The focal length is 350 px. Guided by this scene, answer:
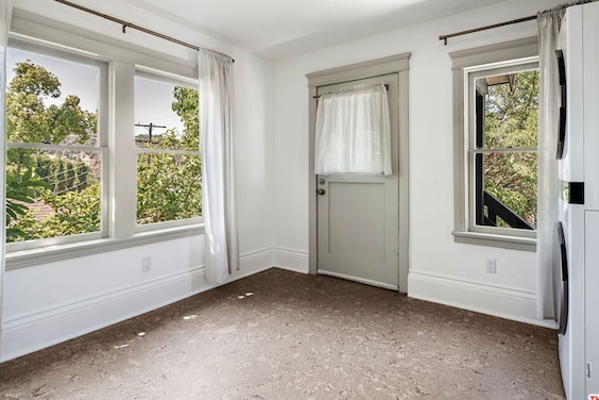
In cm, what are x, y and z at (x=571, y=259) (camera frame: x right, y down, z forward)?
(131, 28, 171)

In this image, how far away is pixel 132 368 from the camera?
2.15 metres

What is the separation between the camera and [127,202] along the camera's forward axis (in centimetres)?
298

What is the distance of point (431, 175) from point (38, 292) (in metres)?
3.29

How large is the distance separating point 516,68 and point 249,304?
3046 mm

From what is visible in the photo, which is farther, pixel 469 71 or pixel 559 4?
pixel 469 71

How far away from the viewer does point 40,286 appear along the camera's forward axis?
8.02 ft

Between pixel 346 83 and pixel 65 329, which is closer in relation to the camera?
pixel 65 329

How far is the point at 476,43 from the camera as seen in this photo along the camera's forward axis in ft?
10.00

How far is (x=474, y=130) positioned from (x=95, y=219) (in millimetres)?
3333

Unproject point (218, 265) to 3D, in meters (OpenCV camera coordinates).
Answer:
(-0.81, 0.65, 3.50)

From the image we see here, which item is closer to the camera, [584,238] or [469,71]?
[584,238]

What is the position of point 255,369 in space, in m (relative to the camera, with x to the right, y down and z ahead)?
(-0.27, 1.03, 2.14)

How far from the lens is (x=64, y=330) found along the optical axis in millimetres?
2534

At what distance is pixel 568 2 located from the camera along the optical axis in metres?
2.62

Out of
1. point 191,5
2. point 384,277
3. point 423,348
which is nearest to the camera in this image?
point 423,348

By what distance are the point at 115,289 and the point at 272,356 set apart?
58.2 inches

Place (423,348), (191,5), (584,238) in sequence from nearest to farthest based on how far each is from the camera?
(584,238) < (423,348) < (191,5)

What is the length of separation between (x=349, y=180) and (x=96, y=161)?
241 cm

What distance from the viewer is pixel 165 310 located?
10.2 feet

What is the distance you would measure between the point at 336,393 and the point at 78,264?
2.08m

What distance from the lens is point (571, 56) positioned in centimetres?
171

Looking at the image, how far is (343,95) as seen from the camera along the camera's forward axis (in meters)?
3.79
